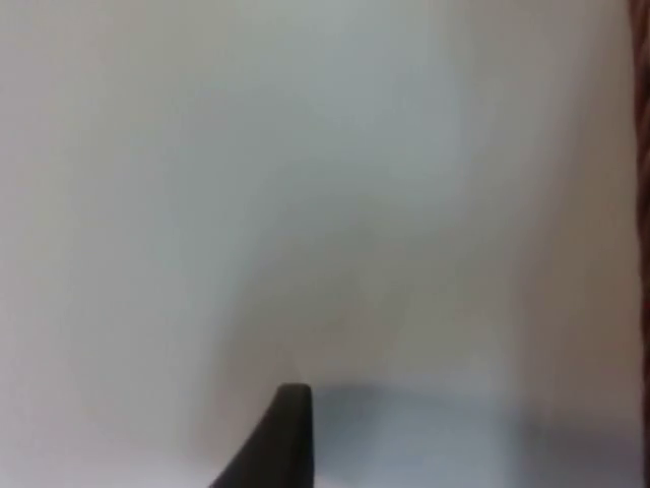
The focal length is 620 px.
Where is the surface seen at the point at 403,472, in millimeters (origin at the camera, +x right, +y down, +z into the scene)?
(17, 50, 144)

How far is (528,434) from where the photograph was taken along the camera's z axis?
0.495 ft

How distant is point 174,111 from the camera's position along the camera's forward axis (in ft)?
0.386

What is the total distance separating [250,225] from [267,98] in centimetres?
2.5

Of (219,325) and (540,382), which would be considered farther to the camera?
(540,382)

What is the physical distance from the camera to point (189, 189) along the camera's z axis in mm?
120

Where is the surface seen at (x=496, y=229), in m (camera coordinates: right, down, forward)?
(0.037, -0.006, 0.139)

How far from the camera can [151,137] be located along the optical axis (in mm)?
117

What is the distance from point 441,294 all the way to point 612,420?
0.059 meters

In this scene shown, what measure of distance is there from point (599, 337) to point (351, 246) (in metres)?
0.067

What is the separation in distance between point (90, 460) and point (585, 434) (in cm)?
11.4

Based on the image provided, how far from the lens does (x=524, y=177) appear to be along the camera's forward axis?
0.138 meters

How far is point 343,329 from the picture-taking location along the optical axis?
0.133 metres

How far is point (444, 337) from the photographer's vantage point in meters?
0.140

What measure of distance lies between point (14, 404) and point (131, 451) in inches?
0.94

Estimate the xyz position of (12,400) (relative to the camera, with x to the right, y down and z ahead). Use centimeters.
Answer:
(-5.9, 2.7, 11.8)

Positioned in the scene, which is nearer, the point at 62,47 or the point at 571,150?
the point at 62,47

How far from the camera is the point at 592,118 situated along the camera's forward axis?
0.140 metres

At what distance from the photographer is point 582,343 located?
0.150 meters

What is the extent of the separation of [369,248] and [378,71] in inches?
1.43
